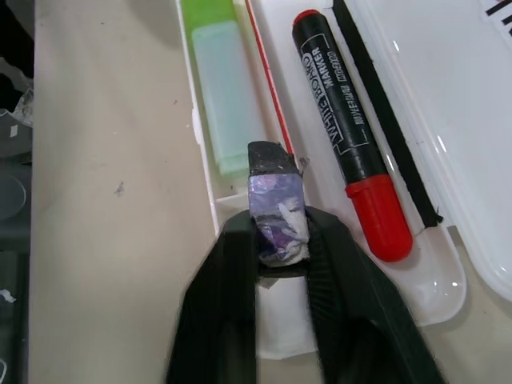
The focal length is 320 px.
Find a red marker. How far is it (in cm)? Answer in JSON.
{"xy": [345, 136], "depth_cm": 14.3}
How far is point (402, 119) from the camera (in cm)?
15.3
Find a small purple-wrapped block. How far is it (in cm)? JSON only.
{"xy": [274, 205], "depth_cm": 8.4}
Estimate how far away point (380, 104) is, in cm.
15.2
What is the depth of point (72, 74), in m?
0.19
